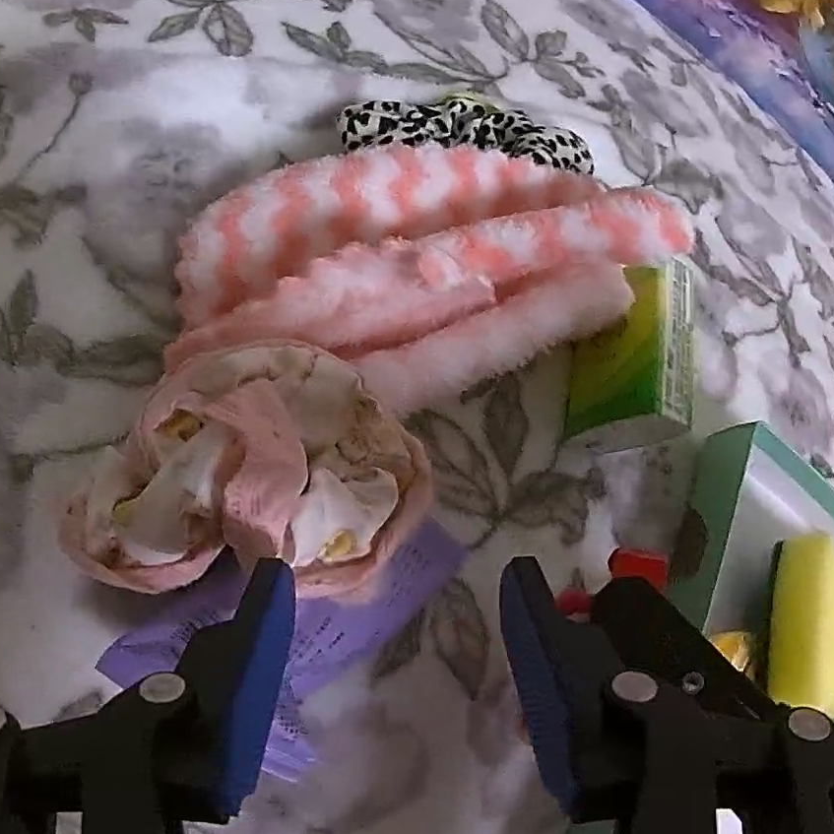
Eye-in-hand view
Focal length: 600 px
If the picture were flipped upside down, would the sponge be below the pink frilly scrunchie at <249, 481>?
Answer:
No.
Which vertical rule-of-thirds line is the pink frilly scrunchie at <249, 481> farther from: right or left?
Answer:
Right.
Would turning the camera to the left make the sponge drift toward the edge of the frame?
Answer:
Yes.
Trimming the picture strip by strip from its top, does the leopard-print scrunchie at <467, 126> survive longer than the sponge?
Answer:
No.
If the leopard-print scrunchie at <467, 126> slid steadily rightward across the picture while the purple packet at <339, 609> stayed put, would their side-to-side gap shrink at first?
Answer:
No.
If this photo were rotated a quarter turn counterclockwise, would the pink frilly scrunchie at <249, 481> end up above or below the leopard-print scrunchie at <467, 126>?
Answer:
Below.
